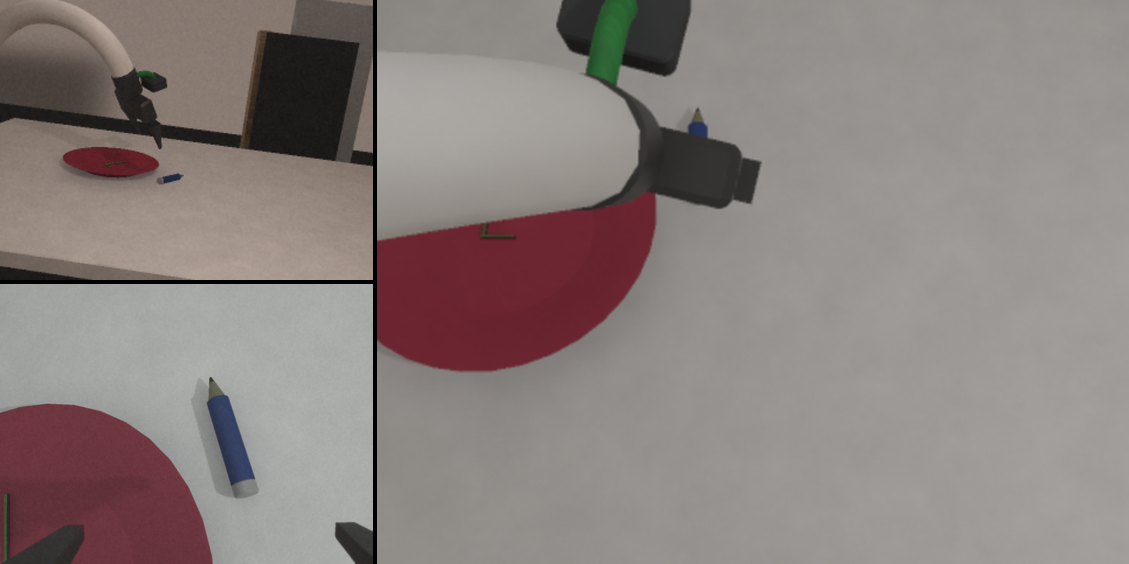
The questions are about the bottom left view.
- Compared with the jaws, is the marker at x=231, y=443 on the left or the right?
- Right.
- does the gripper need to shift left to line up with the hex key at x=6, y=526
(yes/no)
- Yes.
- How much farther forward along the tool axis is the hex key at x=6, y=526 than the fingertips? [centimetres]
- 10.6cm in the pointing direction.
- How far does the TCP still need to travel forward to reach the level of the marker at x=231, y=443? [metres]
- About 0.108m along the axis.
